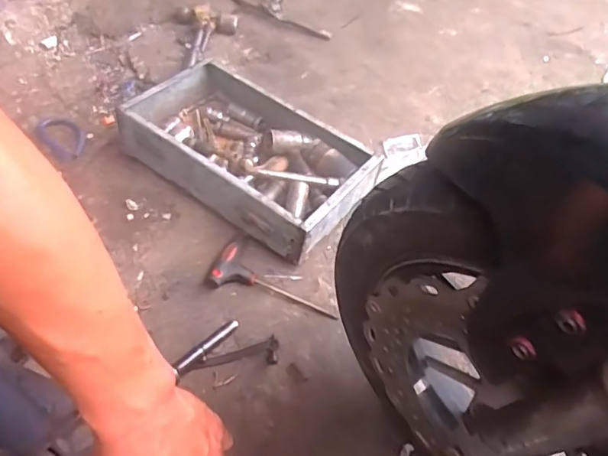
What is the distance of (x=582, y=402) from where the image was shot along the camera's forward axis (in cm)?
25.0

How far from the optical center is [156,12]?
41.96 inches

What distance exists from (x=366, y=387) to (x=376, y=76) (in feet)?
2.10

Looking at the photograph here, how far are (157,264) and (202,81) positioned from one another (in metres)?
0.34

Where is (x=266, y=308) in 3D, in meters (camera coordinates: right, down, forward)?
(-0.047, 0.102, 0.666)

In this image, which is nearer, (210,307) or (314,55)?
(210,307)

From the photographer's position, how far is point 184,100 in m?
0.87

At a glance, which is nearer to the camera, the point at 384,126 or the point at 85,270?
the point at 85,270

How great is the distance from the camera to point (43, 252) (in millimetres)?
251

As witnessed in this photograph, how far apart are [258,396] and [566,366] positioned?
0.40 m

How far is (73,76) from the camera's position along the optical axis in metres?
0.95

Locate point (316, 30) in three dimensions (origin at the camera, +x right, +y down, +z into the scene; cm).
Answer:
(2.6, -41.3, 110.3)

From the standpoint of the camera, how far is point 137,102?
2.520 feet

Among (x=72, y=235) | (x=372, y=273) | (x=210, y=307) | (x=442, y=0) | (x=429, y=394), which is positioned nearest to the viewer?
(x=72, y=235)

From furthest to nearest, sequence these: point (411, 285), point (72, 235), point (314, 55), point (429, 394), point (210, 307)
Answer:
point (314, 55), point (210, 307), point (429, 394), point (411, 285), point (72, 235)

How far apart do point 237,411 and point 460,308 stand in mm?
322

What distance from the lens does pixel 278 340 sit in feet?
2.09

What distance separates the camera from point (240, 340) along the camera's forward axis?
64.0 cm

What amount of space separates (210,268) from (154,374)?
14.76 inches

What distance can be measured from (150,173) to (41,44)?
0.42 m

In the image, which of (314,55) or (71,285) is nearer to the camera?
(71,285)

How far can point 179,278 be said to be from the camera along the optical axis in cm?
68.4

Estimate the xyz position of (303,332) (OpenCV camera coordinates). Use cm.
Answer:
(0.0, 12.8, 64.7)
